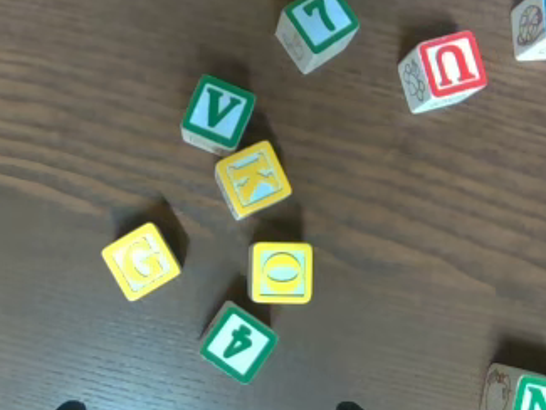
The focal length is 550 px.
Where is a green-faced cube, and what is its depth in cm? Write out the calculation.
Position in the image: (239, 340)
Edge pixels: (210, 325), (263, 360)
Size in pixels = sqrt((263 - 210)^2 + (360 - 325)^2) = 64 px
Physical size: about 3.2 cm
Depth = focal length * physical size / size in pixels = 550 * 3.2 / 64 = 27.5 cm
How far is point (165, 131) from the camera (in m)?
0.305
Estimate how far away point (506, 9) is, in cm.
30.8
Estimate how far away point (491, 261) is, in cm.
30.3
